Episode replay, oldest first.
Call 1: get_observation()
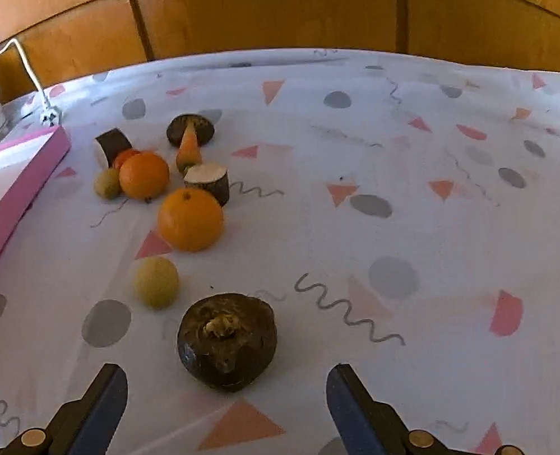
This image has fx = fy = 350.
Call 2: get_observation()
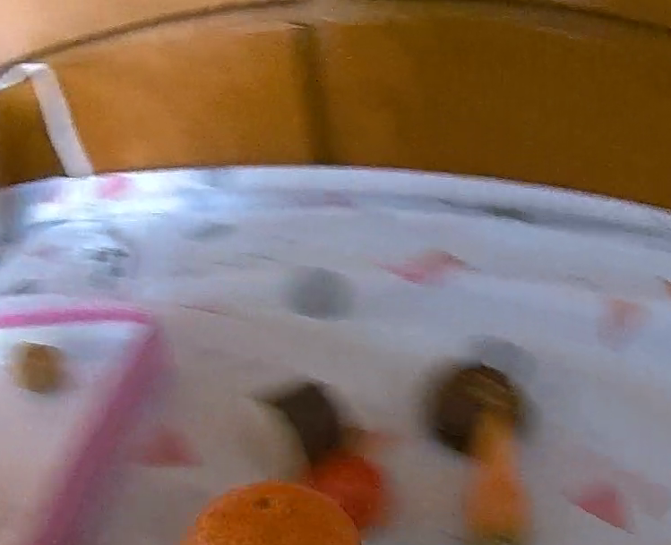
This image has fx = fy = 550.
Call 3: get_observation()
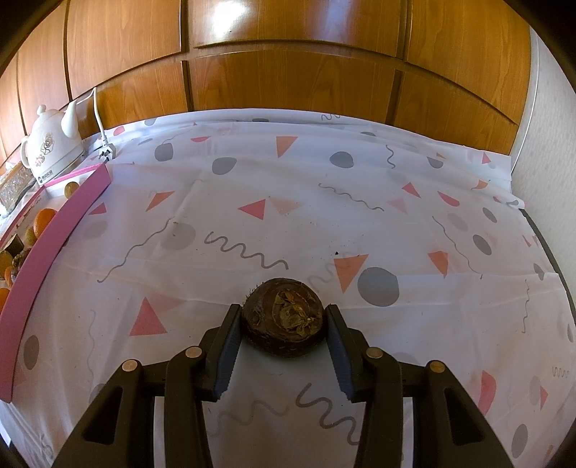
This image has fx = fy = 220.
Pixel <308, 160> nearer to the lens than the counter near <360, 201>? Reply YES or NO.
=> NO
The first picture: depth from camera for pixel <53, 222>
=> 24.1 cm
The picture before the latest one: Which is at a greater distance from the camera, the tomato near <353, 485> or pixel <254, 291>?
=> pixel <254, 291>
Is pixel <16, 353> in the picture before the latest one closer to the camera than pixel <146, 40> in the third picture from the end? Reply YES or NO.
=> YES
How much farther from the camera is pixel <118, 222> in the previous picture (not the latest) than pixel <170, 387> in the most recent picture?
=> 38.1 cm
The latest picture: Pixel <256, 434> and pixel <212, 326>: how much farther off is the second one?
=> 3.8 cm
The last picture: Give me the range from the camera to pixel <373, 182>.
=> 22.6 cm
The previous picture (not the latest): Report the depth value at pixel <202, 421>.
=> 23.2 cm
